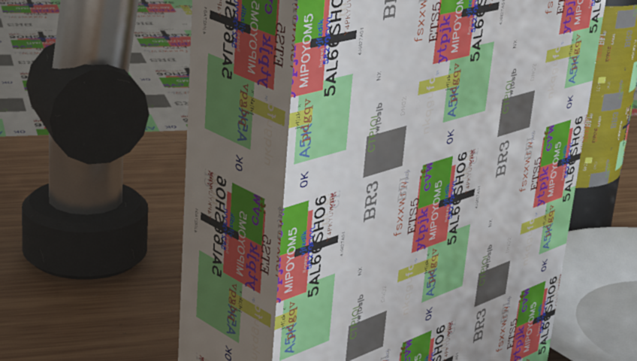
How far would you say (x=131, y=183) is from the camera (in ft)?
2.852

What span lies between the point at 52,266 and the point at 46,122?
82mm

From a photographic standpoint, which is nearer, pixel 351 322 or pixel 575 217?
pixel 351 322

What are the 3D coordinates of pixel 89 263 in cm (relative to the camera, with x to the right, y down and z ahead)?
(-12.7, 4.6, 73.2)

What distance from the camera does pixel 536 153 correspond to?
599 mm

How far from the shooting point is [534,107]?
0.585 m

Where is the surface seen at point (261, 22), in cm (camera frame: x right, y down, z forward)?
(-2.1, -5.7, 47.8)

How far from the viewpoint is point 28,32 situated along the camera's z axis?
12.803 ft

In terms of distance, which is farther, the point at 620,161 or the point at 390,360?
the point at 620,161

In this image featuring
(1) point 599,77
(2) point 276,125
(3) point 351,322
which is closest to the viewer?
(2) point 276,125

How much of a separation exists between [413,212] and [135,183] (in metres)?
0.359

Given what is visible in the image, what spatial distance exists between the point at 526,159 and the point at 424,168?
0.071 meters

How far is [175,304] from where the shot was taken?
721 mm

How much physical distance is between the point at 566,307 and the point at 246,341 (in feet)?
0.886

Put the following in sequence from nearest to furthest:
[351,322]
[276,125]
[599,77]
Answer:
[276,125], [351,322], [599,77]

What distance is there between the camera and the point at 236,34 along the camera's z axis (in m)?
0.489

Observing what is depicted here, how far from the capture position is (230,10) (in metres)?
0.489

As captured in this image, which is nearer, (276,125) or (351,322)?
(276,125)

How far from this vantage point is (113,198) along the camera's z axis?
0.742 m

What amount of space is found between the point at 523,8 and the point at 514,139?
0.200 ft

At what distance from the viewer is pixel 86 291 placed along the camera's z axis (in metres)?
0.727

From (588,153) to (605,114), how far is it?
1.01 inches

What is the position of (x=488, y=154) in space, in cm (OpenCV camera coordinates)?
(7.4, -1.1, 57.3)
